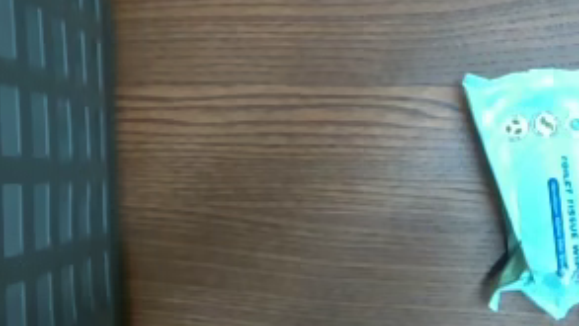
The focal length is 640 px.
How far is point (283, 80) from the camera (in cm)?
36.5
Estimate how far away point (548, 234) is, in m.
0.306
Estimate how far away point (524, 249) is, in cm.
30.9
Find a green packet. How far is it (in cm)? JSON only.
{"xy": [548, 113], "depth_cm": 31.5}
